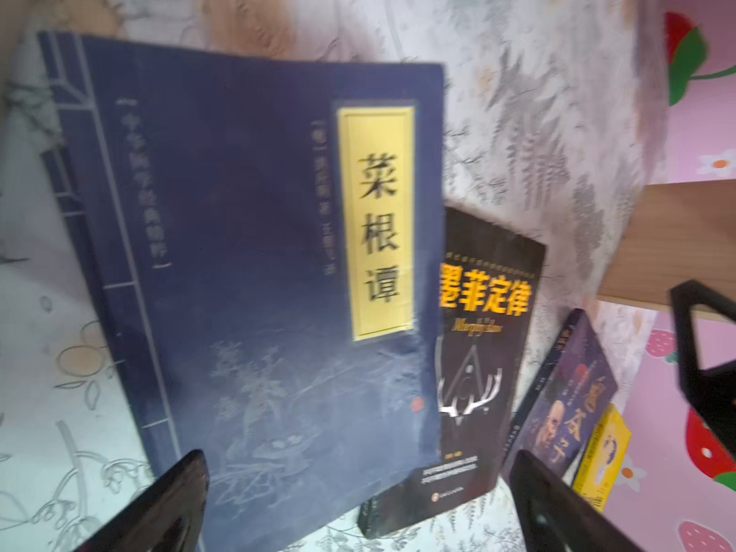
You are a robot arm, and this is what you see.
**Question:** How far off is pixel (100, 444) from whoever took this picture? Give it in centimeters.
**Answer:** around 11.3 cm

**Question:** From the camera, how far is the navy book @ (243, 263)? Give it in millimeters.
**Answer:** around 118 mm

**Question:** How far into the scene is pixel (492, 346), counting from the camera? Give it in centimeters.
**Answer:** around 24.9 cm

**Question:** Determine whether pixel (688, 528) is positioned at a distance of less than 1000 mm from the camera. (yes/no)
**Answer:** yes

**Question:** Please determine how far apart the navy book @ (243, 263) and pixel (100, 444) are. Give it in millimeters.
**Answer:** around 85 mm

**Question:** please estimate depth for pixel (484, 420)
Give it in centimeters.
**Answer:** around 25.4 cm

